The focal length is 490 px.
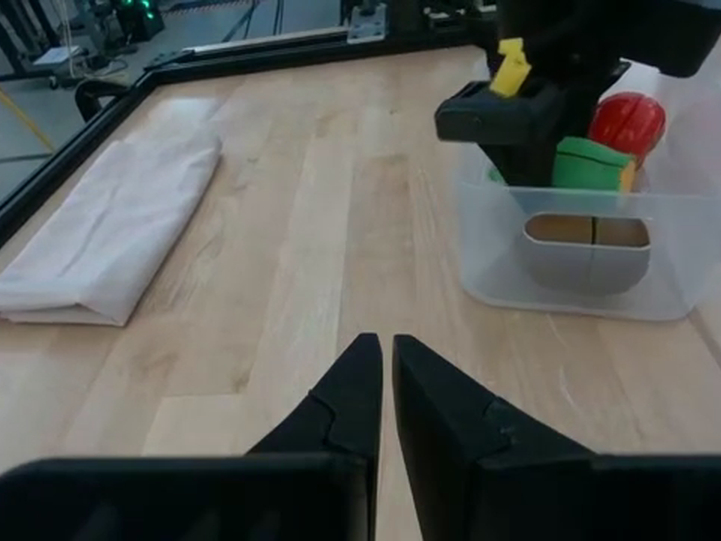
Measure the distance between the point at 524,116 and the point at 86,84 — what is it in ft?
1.946

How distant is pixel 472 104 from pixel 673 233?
0.359ft

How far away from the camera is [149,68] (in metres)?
0.686

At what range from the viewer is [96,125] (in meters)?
0.555

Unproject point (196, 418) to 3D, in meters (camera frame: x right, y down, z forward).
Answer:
(-0.085, 0.077, 0.248)

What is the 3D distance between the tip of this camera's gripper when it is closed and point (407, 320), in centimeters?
17.3

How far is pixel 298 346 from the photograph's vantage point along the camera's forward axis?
27.7 cm

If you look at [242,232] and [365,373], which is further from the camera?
[242,232]

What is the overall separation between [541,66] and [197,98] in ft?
1.548

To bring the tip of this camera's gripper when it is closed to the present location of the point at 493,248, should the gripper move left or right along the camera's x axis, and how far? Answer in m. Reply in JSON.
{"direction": "right", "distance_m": 0.062}

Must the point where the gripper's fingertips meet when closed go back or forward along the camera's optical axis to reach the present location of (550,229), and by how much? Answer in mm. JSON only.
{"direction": "forward", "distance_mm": 132}

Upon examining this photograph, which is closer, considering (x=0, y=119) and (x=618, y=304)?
(x=618, y=304)

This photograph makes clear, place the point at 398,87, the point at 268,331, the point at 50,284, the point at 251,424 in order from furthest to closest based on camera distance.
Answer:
1. the point at 398,87
2. the point at 50,284
3. the point at 268,331
4. the point at 251,424

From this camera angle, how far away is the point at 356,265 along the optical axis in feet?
1.068

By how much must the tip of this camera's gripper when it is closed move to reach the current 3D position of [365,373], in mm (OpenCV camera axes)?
(-6, -3, -26)

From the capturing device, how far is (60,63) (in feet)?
11.135

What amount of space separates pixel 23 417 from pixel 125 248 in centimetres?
13.3

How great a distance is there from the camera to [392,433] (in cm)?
22.8

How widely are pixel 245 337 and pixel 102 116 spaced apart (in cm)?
43.4

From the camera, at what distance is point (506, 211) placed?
0.234 m

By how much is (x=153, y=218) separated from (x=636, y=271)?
333 millimetres

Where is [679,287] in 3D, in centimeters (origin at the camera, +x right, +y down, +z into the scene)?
(15.6, 0.9, 24.1)

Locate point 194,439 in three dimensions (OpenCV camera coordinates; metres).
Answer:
(-0.083, 0.084, 0.239)

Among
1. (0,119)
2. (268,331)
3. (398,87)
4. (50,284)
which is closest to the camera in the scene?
(268,331)

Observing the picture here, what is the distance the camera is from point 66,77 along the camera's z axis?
3435 mm

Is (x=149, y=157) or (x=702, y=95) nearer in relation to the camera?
(x=702, y=95)

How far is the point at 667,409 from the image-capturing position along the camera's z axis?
0.220 m
